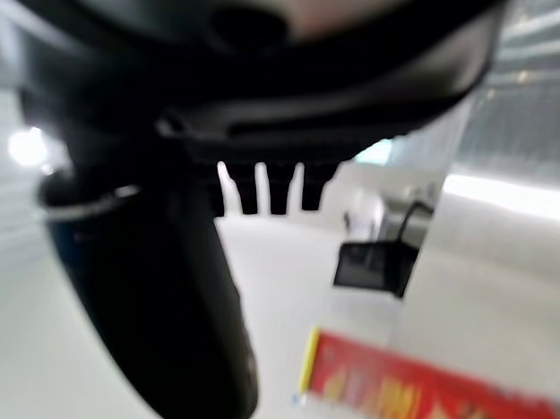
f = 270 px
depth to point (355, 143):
3 in.
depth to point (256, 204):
7 in.
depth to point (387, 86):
2 in.
